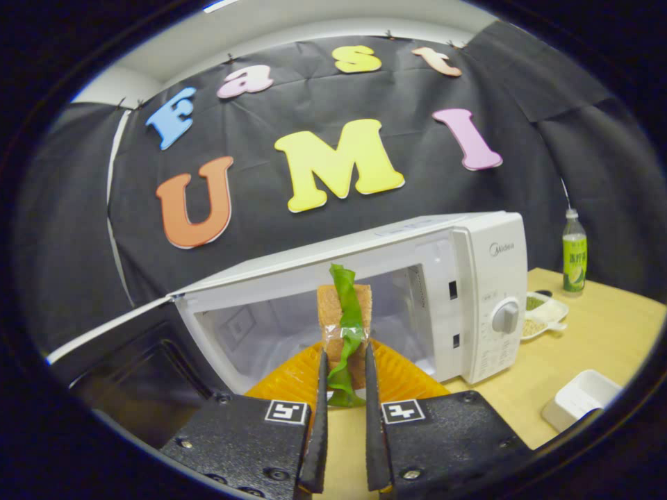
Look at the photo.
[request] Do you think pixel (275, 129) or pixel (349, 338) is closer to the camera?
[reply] Pixel (349, 338).
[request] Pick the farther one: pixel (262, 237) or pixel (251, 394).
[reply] Pixel (262, 237).
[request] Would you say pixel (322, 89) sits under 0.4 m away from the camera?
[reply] No.
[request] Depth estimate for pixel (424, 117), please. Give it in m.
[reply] 0.554 m.
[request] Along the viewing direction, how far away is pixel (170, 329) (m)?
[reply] 0.189 m.
